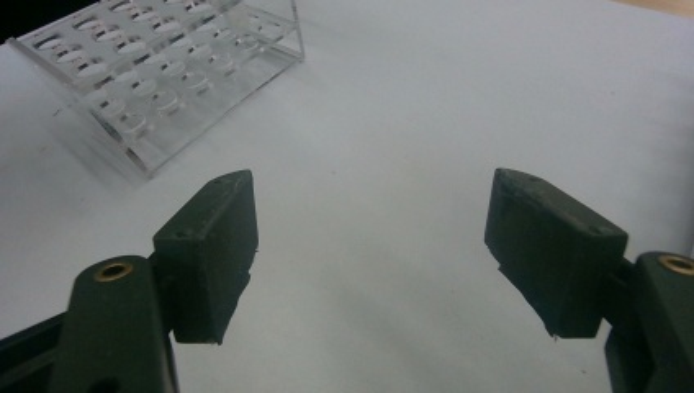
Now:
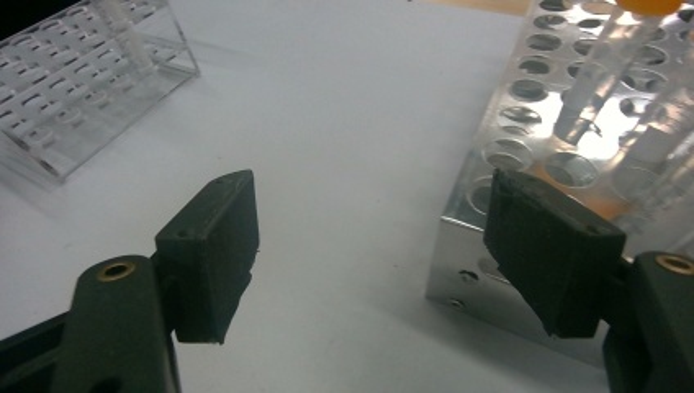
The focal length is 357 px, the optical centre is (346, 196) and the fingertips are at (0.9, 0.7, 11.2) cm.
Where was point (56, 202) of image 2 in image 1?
[142, 198]
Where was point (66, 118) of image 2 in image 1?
[161, 104]
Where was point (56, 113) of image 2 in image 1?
[149, 95]
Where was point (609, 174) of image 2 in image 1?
out of view
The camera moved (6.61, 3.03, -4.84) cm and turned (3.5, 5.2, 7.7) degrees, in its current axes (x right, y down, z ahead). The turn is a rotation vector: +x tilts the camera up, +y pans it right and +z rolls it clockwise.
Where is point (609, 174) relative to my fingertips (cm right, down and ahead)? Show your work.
Match in image 1: out of view, so can't triangulate
Depth by eye ≈ 13.4 cm
Right of the camera = (x - centre x) × depth / focal length = (609 - 346) × 13.4 / 357 = 9.9 cm
Down from the camera = (y - centre y) × depth / focal length = (174 - 196) × 13.4 / 357 = -0.8 cm
From the fingertips = (right, down, depth) - fingertips = (9.9, -0.8, 13.4) - (0.9, 0.7, 11.2) = (9.0, -1.5, 2.2) cm
Between the fingers? no
